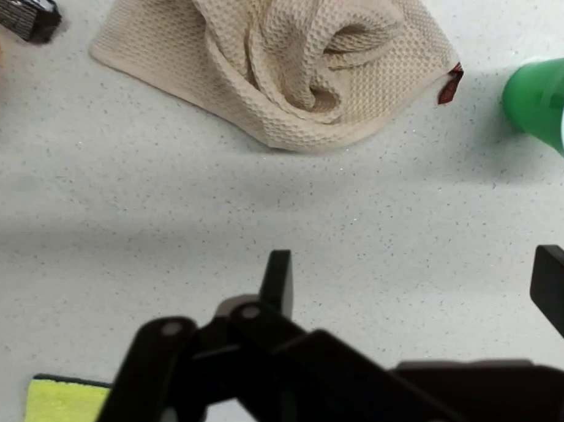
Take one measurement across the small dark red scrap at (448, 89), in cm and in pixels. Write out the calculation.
Real size ≈ 3.5 cm
Endpoints: (442, 104), (460, 65)
Size in pixels = √((460 − 442)² + (104 − 65)²) = 43 px
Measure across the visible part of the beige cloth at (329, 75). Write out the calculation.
Real size ≈ 25.0 cm
Endpoints: (134, 75), (440, 75)
Size in pixels = 440 − 134 = 306 px
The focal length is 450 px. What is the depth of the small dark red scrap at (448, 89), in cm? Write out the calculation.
Distance from the camera = focal length × real size ÷ size in pixels = 450 × 3.5 ÷ 43 = 36.6 cm
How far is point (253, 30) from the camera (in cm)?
32.1
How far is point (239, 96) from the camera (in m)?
0.323
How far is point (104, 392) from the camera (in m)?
0.447
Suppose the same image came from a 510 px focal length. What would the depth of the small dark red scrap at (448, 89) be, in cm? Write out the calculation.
Distance from the camera = focal length × real size ÷ size in pixels = 510 × 3.5 ÷ 43 = 41.5 cm
